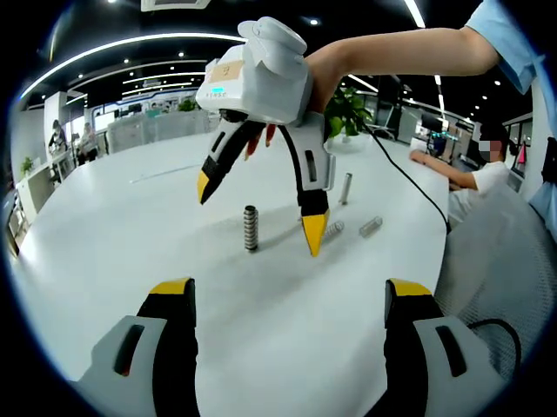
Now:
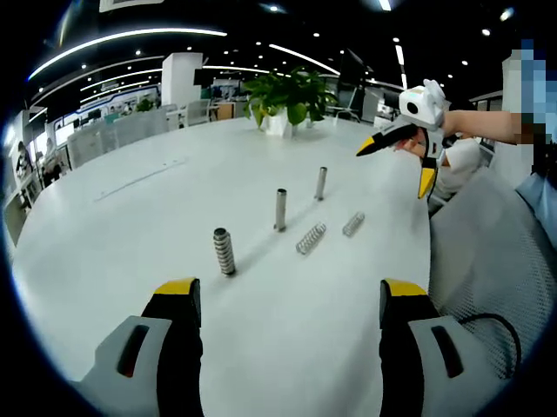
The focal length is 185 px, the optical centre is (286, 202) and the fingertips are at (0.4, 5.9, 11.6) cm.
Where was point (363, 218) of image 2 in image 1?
[381, 223]
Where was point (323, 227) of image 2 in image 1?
[341, 225]
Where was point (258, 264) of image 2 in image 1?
[278, 246]
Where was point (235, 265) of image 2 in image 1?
[258, 243]
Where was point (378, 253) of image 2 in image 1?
[390, 254]
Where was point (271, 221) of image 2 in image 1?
[296, 215]
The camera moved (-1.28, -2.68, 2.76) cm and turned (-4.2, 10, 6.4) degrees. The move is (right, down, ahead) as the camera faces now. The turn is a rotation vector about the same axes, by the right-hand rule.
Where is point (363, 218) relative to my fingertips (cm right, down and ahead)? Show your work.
In image 1: (381, 223)
Lens distortion: too large to triangulate
Estimated depth ≈ 26.5 cm
Right of the camera ≈ 11.8 cm
Down from the camera ≈ 2.4 cm
From the fingertips = (right, down, depth) − fingertips = (11.8, 2.4, 26.5) − (0.4, 5.9, 11.6) = (11.4, -3.5, 14.9) cm
Would the fingertips close on that exact spot? no
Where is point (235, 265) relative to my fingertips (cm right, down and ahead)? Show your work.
In image 1: (258, 243)
Lens distortion: too large to triangulate
Estimated depth ≈ 18.7 cm
Right of the camera ≈ -5.5 cm
Down from the camera ≈ 6.8 cm
From the fingertips = (right, down, depth) − fingertips = (-5.5, 6.8, 18.7) − (0.4, 5.9, 11.6) = (-5.9, 0.9, 7.1) cm
Would the fingertips close on that exact spot? no
